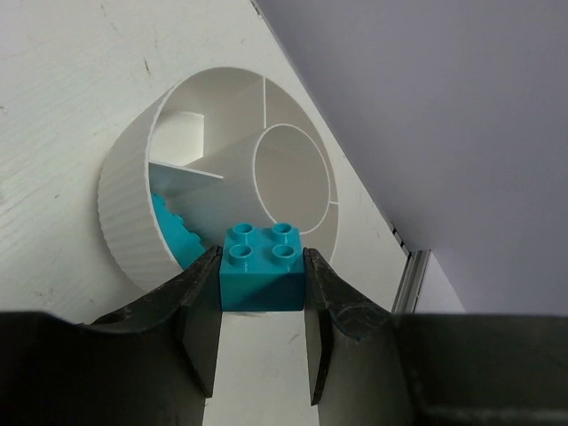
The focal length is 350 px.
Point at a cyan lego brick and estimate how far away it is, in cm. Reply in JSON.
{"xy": [261, 274], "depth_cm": 12.9}
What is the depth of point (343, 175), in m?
0.442
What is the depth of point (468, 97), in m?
0.393
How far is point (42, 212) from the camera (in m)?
0.206
